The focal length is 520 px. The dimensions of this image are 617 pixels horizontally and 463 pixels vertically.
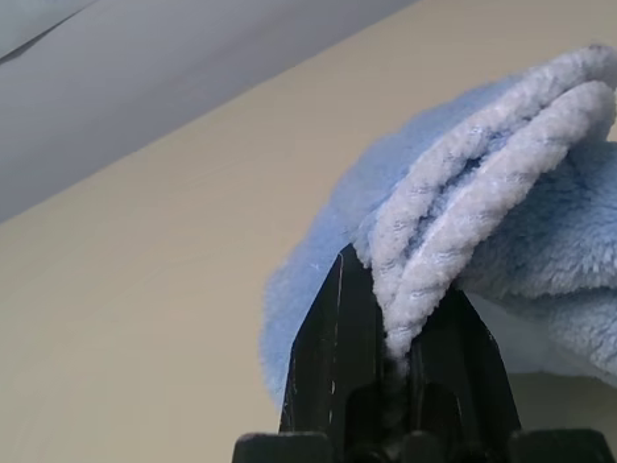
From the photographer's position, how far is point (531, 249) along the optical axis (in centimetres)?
11.2

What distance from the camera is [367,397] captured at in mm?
81

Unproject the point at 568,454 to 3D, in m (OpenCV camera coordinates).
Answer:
(0.033, 0.028, 0.064)

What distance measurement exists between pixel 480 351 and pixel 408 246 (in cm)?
2.3

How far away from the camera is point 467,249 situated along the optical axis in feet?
0.298

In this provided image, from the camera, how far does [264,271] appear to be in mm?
421

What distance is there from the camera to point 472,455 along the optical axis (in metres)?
0.069

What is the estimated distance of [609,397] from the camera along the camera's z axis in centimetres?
20.8

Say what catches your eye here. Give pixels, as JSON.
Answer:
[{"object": "towel", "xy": [496, 228]}]

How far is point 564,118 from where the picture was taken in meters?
0.089

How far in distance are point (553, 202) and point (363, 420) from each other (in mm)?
65

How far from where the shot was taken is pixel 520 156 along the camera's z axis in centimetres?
8.9

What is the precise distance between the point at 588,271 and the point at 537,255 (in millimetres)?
11

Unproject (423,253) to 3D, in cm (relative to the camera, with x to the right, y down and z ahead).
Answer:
(2.1, 0.4, 9.4)
